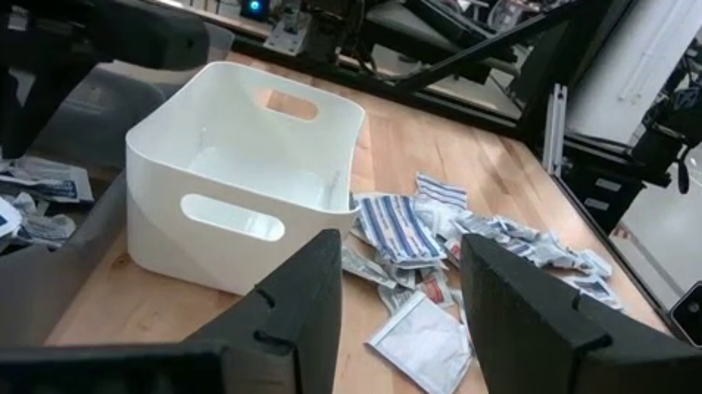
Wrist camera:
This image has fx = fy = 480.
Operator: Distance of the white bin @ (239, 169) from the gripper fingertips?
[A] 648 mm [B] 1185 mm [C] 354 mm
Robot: [C] 354 mm
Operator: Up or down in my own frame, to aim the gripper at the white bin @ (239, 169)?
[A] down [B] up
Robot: [A] down
